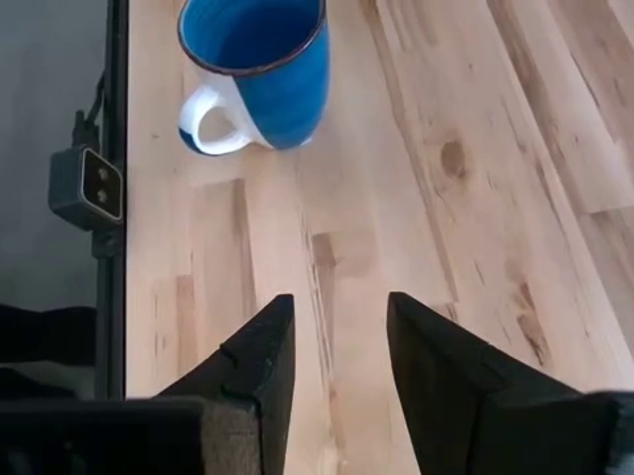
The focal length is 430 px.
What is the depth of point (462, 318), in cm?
27.2
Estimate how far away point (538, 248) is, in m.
0.280
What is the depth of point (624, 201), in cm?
28.3
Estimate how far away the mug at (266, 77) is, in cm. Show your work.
Physical size ~ 8.1 cm
Opposite edges: (201, 77), (328, 77)
Size in the image = 328 - 201 = 127 px
Depth = focal length * physical size / size in the image = 430 * 8.1 / 127 = 27.4 cm
